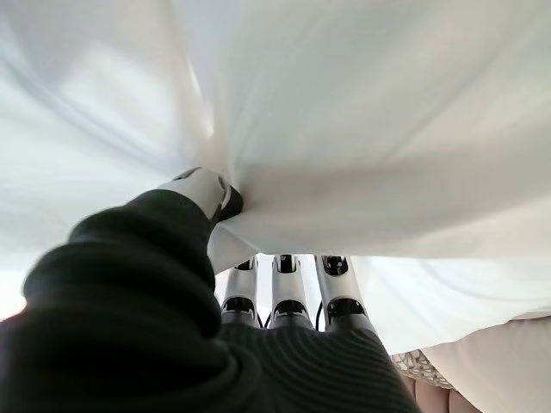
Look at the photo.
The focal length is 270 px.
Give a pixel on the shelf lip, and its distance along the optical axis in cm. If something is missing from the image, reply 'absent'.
absent

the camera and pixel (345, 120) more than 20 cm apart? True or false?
false

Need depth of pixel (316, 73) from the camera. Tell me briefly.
Pixel (316, 73) sits about 12.8 cm away.

